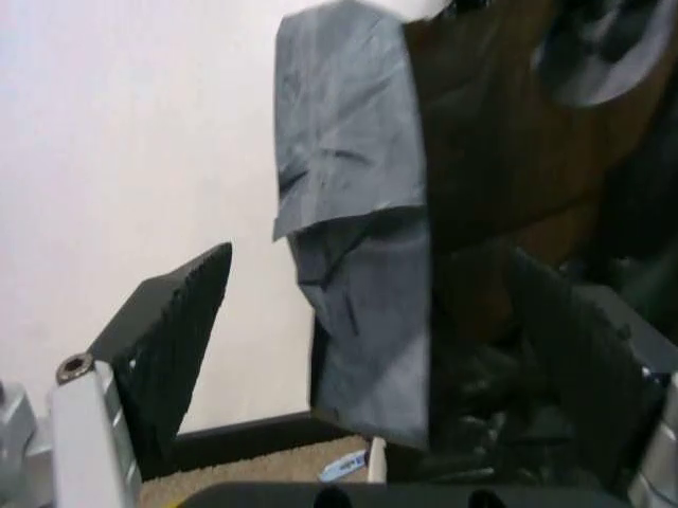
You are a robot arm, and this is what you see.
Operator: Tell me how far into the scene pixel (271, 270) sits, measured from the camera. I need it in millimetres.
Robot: roughly 476 mm
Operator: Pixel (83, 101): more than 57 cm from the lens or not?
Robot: no
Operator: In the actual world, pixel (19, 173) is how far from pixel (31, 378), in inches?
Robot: roughly 6.7 in
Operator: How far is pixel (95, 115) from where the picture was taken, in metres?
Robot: roughly 0.348 m
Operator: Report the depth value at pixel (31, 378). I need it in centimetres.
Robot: roughly 37.9 cm
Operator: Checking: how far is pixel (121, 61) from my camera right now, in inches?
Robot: roughly 13.6 in
